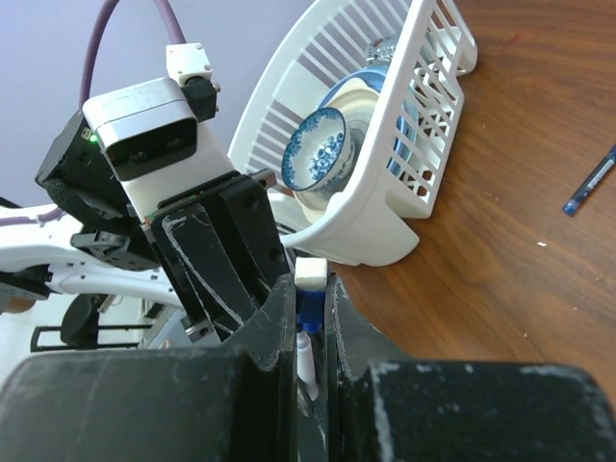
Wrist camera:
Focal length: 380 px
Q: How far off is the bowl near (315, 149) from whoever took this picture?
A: Roughly 543 mm.
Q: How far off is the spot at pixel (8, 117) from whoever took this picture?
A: Roughly 562 mm.
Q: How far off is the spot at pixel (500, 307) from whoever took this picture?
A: Roughly 366 mm.
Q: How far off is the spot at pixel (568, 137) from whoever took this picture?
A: Roughly 379 mm.
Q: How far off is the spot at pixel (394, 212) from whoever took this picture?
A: Roughly 402 mm.
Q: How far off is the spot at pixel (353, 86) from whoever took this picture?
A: Roughly 537 mm.
